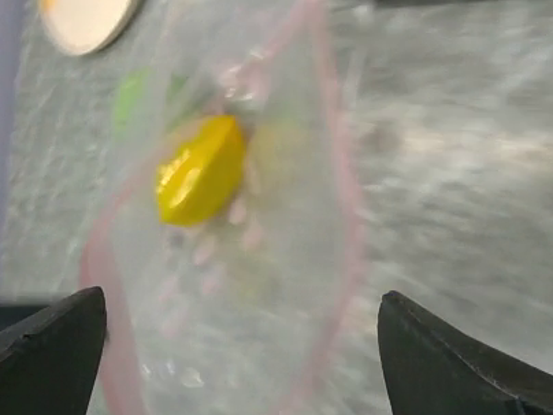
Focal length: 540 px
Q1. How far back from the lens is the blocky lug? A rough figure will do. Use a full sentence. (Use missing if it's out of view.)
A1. missing

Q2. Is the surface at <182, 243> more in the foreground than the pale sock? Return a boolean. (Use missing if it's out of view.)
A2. missing

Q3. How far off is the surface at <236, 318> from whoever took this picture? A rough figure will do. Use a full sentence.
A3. Seen from the camera, the surface at <236, 318> lies at a depth of 411 mm.

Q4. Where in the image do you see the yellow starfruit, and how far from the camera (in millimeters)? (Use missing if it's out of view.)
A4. <201, 169>, 377 mm

